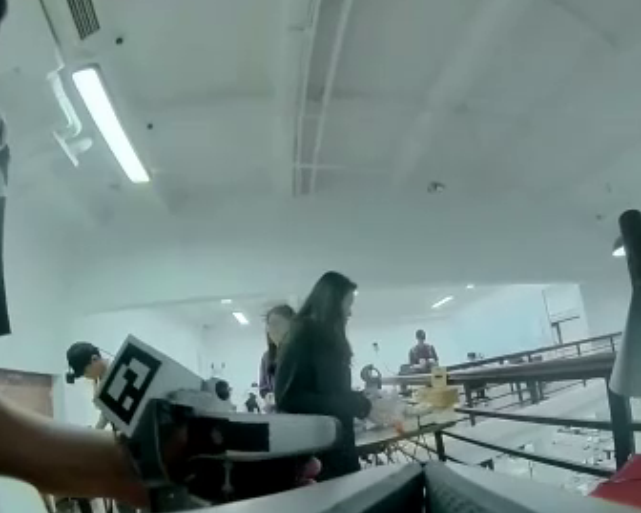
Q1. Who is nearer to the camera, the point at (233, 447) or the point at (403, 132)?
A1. the point at (233, 447)

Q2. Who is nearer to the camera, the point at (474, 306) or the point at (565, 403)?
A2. the point at (565, 403)

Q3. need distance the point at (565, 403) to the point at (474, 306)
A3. approximately 2.83 metres

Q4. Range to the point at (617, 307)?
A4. approximately 3.65 metres

